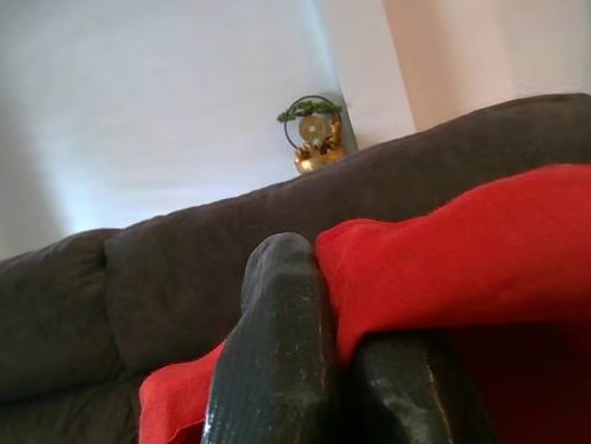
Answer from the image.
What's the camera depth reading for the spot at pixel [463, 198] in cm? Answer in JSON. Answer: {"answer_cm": 6.8}
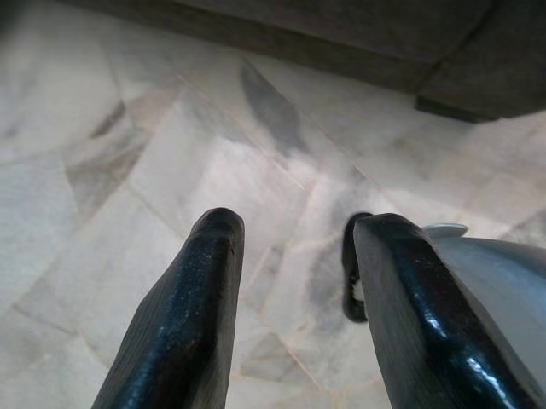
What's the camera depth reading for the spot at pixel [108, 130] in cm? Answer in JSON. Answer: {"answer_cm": 71.3}
